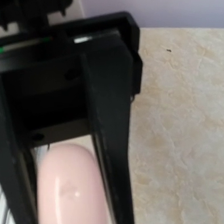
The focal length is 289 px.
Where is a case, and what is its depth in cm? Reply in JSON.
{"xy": [72, 194], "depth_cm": 8.4}
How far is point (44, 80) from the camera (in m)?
0.129
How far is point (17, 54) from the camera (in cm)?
12.8
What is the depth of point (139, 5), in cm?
65.9
